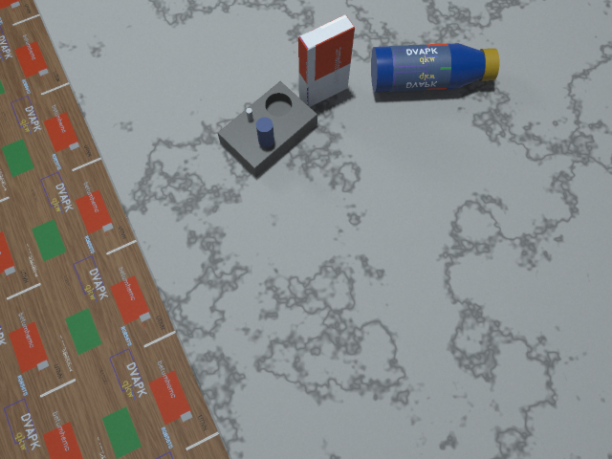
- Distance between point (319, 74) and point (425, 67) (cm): 10.0 centimetres
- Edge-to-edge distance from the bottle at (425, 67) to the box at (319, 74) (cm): 2.4 centimetres
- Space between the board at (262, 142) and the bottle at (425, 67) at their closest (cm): 6.2 centimetres
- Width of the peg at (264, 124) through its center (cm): 1.5 centimetres
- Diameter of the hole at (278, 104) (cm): 2.5 centimetres
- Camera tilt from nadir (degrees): 20°
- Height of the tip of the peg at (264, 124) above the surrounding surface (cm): 3.0 centimetres
